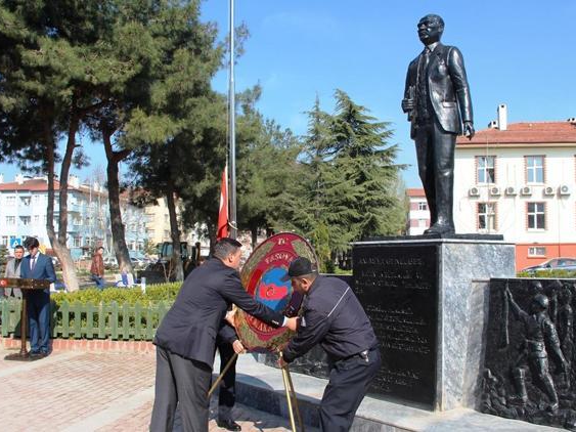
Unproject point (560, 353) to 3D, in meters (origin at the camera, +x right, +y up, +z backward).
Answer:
(2.29, -1.16, -4.79)

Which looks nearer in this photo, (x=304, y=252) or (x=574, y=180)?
(x=304, y=252)

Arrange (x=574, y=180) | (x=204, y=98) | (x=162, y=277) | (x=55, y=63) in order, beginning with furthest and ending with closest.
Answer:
(x=574, y=180) > (x=162, y=277) > (x=204, y=98) > (x=55, y=63)

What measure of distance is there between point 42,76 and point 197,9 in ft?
24.0

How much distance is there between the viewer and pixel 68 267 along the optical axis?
18300mm

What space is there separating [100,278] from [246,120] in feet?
40.3

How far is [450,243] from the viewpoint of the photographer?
17.9ft

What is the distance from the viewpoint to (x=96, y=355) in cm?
1053

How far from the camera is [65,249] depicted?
18.6 metres

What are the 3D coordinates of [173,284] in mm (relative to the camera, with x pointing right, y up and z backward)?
(-3012, -1792, -15351)

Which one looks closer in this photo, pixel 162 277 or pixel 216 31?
pixel 216 31

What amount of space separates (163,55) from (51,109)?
404cm

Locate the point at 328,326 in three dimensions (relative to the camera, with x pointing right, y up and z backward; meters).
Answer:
(0.29, -0.78, -4.12)

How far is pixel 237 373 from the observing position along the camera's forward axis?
24.1 feet

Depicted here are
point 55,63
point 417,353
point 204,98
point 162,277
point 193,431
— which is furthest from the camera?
point 162,277

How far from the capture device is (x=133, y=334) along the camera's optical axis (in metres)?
10.9

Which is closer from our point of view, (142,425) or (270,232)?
(142,425)

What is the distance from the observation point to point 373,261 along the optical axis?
6154mm

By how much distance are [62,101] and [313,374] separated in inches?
498

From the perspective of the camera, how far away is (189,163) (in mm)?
24735

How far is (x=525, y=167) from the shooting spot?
135 ft

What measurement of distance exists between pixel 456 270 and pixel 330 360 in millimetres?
1765

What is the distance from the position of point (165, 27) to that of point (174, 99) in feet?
7.82
